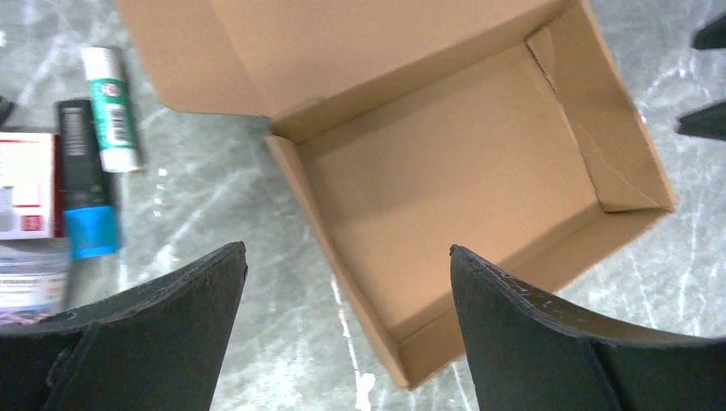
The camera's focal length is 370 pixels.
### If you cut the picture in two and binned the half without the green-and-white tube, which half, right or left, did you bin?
right

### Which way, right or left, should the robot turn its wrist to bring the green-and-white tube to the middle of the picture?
left

